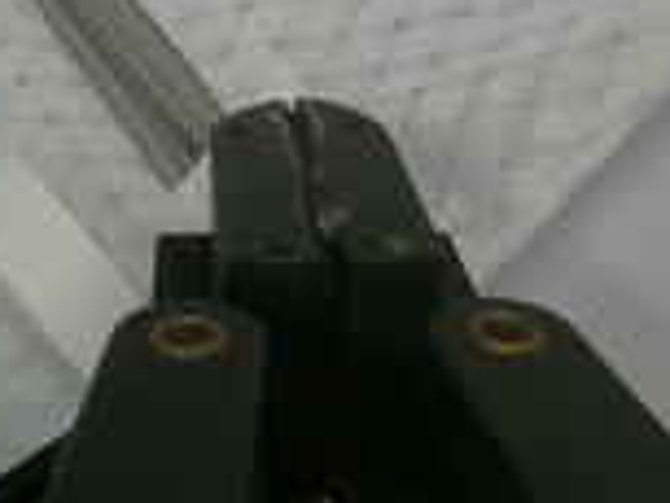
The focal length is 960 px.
farther one between the point at x=641, y=251 and the point at x=343, y=448: The point at x=641, y=251.
the point at x=256, y=6 range from camera: 12.6cm.
the point at x=378, y=216 compared to the point at x=260, y=50, nearer: The point at x=378, y=216.
the point at x=264, y=234 z-depth: 7.6cm.
the point at x=483, y=115 observed depth: 10.8cm.
direct distance the point at x=264, y=234–the point at x=641, y=251: 5.4cm.
real distance the point at x=260, y=50 to the point at x=256, y=6: 1.4cm.
